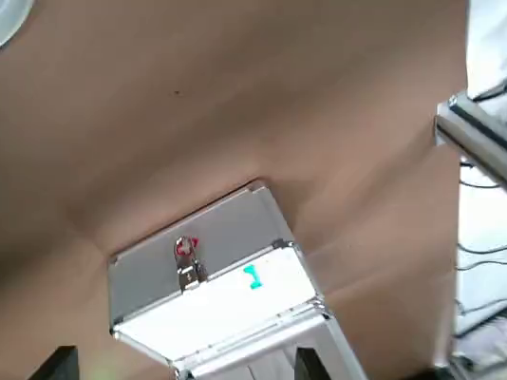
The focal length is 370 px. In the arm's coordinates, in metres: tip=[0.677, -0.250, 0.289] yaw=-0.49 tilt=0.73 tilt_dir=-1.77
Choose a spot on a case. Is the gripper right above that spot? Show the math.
Case: at (216, 296)
Where the gripper would land: (126, 71)
Error right in the image: about 0.059 m
Error up in the image: about -0.234 m
Image right, in the arm's axes = (cos(yaw), sin(yaw)) = (cos(-0.49), sin(-0.49)) = (0.882, -0.471)
Image up, in the arm's axes = (-sin(yaw), cos(yaw)) = (0.471, 0.882)
Move = error right * image right + error up * image up = 0.059 * (0.882, -0.471) + (-0.234) * (0.471, 0.882) = (-0.058, -0.234) m
Target = tip + move = (0.677, -0.250) + (-0.058, -0.234) = (0.619, -0.484) m
Distance to move = sqrt((-0.058)^2 + (-0.234)^2) = 0.241 m
Lined up (within 0.02 m)? 0.241 >= 0.02, so no
